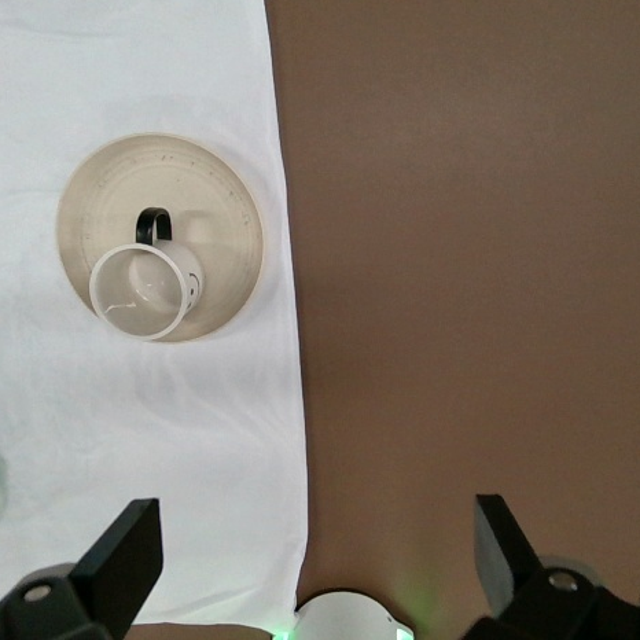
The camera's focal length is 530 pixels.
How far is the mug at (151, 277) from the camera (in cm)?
54.0
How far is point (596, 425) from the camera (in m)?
0.634
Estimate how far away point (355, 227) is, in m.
0.588
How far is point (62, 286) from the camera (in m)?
0.604
